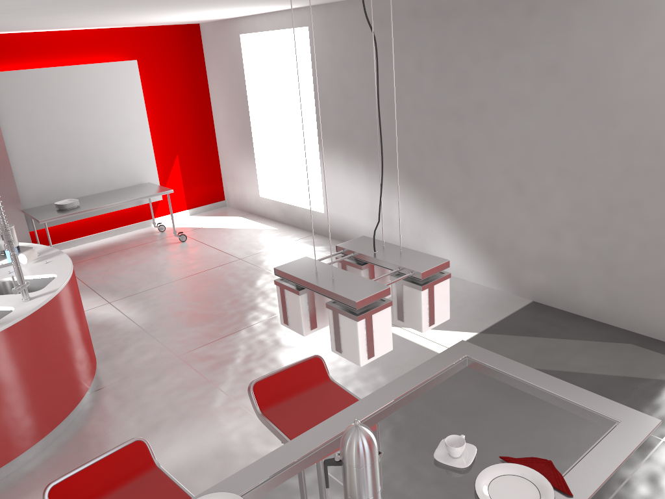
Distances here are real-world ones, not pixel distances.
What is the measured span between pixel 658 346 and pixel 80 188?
6.34 metres

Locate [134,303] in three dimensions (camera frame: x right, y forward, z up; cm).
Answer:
(-192, 559, -52)

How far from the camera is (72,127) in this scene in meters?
6.86

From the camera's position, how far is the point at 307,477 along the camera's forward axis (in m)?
1.75

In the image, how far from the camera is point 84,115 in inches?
272

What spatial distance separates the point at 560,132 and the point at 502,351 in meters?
1.71

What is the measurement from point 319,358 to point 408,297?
144 centimetres

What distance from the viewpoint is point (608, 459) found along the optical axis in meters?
1.72

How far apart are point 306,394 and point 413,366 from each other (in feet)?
5.50

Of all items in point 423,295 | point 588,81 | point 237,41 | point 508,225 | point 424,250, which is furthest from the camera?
point 237,41

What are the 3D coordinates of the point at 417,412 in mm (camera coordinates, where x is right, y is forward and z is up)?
(298, 2009, -568)

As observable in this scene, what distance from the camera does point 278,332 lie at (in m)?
4.79

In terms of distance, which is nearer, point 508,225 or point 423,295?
point 423,295

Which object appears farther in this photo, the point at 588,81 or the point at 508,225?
the point at 508,225

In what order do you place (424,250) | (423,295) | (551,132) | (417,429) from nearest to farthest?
1. (423,295)
2. (417,429)
3. (551,132)
4. (424,250)

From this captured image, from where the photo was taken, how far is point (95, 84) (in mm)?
6925

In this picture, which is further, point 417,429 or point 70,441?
point 70,441

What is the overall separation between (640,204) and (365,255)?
3.36 m

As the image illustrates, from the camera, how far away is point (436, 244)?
18.6 ft

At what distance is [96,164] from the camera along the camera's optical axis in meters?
7.13

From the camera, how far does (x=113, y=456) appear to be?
2166 mm

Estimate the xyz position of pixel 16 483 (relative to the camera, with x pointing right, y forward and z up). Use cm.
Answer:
(-181, 330, -134)

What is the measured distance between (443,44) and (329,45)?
1516mm
